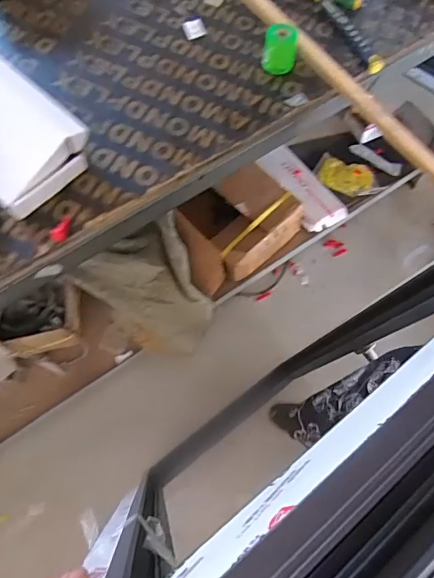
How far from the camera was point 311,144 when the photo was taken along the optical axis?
5.145 feet

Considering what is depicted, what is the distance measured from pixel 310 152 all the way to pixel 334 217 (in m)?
0.26

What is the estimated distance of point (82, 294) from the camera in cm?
128.8

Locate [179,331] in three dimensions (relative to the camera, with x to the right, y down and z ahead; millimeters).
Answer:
(-105, 128, 1308)

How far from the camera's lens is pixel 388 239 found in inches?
62.54

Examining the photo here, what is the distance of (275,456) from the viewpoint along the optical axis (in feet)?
4.80

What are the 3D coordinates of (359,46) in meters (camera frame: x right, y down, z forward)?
(0.255, -0.428, 0.794)

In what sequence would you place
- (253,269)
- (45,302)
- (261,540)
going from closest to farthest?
(261,540)
(45,302)
(253,269)

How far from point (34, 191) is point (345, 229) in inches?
47.18

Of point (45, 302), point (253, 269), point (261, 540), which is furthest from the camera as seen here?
point (253, 269)

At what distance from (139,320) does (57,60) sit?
0.70 metres

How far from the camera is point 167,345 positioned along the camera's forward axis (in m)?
1.32

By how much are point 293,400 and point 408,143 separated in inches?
32.06

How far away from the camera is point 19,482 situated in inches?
51.07

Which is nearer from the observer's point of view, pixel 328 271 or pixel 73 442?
pixel 73 442

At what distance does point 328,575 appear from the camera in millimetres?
109

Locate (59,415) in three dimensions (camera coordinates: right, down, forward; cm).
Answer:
(-48.6, 39.9, 141.5)

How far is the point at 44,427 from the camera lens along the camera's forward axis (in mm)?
1384

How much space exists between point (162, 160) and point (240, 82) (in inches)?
8.56

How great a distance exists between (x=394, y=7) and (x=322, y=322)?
0.98 metres

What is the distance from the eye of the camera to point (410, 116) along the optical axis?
5.200ft

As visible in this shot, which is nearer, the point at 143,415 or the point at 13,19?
the point at 13,19

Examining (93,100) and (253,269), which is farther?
(253,269)
